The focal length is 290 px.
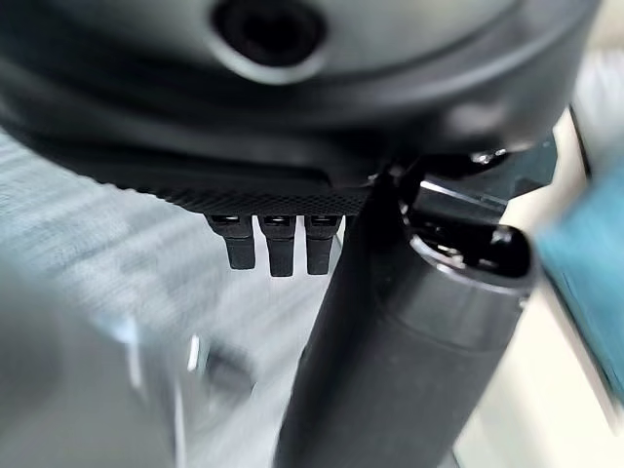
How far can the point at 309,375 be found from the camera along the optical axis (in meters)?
0.081

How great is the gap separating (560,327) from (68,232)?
2.797 feet

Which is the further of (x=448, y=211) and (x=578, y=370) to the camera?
(x=578, y=370)

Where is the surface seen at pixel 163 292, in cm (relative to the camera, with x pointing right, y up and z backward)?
(-32.3, -9.3, -58.6)

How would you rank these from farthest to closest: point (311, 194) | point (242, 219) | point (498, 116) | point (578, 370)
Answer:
point (578, 370) → point (242, 219) → point (311, 194) → point (498, 116)

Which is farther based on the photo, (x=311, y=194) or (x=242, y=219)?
(x=242, y=219)

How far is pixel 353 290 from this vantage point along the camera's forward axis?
0.069 m

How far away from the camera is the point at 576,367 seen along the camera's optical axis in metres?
0.490

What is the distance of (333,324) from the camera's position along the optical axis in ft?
0.243

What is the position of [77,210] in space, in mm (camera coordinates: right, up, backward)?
(-450, 63, -534)

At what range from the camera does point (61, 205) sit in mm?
525

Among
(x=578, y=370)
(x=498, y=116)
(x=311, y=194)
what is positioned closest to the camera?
(x=498, y=116)

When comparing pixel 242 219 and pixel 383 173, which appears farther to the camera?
pixel 242 219

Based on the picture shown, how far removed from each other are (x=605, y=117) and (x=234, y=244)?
2.020ft

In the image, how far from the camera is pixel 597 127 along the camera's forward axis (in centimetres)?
45.3

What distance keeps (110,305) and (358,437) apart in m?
0.652

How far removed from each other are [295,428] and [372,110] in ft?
0.274

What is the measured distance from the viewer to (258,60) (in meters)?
0.045

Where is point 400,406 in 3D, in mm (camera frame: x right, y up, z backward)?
(16, -36, -66)

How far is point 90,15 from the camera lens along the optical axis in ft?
0.125

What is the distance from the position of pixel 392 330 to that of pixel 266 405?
27.81 inches

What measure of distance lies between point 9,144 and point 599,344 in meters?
1.016

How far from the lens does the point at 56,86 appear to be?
1.76 inches
